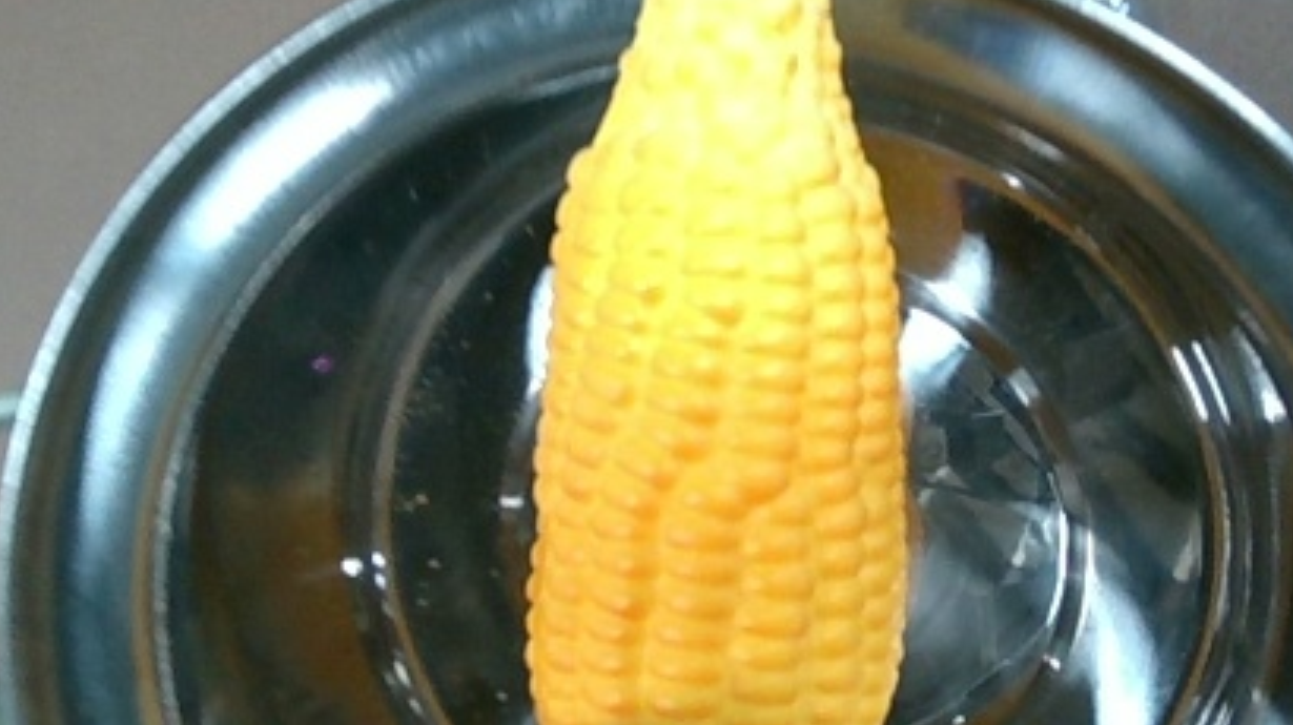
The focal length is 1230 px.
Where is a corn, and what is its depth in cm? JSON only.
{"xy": [717, 455], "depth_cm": 12.5}
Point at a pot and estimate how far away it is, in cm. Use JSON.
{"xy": [1215, 698], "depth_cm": 22.6}
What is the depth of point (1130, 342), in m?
0.22
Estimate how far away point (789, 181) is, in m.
0.12
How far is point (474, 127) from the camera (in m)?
0.18
